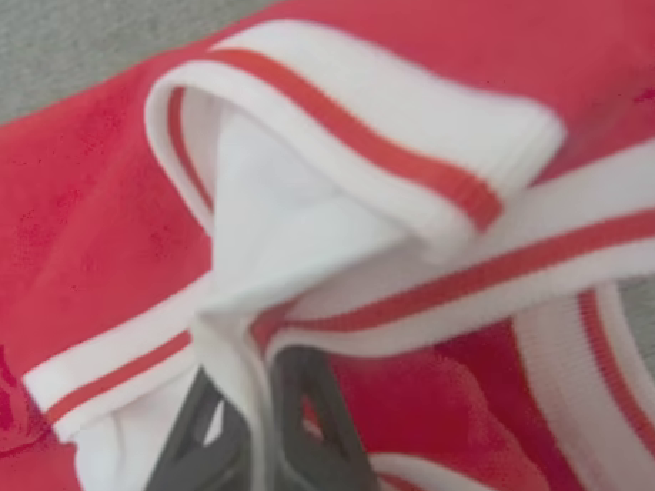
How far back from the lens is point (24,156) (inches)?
7.0 in from the camera.
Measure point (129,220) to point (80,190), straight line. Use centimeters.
My estimate is 2.2 cm.
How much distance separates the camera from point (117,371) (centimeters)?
It's 14.7 cm away.
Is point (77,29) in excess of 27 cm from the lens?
No
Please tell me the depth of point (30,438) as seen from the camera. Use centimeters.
Around 16.1 cm.
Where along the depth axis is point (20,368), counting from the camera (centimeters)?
Depth: 15.9 cm.
